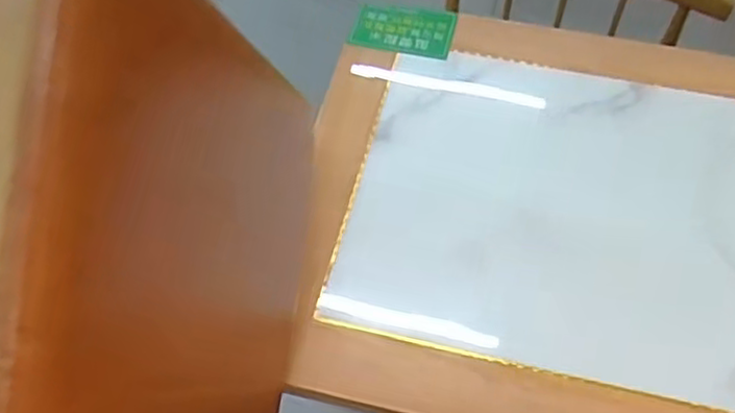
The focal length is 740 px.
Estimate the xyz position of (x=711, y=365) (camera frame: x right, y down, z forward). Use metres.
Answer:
(0.363, 0.168, 0.780)

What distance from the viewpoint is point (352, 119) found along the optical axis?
0.968 meters

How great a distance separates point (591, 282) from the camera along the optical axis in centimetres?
83.7

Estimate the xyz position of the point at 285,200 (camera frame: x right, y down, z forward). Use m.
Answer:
(-0.074, -0.005, 0.665)

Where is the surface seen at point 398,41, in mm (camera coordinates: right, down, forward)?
(44, -231, 1034)

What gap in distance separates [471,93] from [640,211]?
10.42 inches

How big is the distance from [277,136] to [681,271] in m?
0.473

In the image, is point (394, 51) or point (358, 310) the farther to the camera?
point (394, 51)

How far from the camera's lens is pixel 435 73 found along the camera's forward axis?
3.267 ft

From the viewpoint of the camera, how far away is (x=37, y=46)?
41.4 centimetres

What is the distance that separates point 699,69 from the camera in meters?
1.058

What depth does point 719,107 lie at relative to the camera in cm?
93.9

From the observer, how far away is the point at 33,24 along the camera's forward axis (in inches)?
16.31

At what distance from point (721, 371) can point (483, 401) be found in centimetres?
25.1

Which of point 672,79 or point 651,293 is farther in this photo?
point 672,79

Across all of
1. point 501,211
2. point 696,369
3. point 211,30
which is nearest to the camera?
point 211,30

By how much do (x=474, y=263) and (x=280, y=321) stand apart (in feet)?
0.966

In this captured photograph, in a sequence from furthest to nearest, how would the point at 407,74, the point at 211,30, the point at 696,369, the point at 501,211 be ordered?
the point at 407,74
the point at 501,211
the point at 696,369
the point at 211,30

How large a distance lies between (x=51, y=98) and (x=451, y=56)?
0.683 metres

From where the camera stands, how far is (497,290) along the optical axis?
853 millimetres

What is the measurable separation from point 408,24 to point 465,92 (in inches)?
5.67

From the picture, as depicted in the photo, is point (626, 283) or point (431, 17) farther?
point (431, 17)

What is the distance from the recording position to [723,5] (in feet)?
3.472
